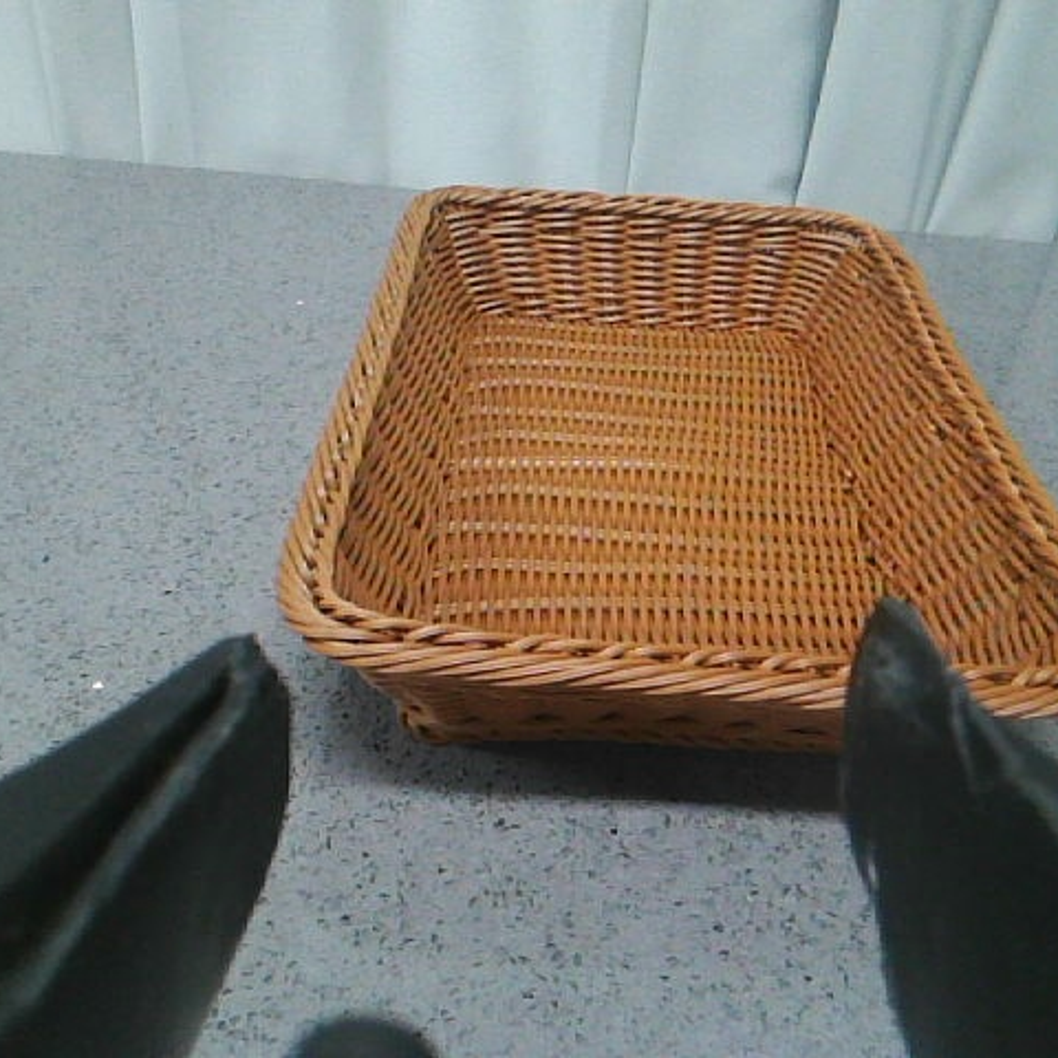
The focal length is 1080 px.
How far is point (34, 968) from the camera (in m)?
0.069
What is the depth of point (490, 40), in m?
0.696
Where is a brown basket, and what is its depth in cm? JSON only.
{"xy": [644, 439], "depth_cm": 48.4}
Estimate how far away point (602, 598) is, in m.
0.392
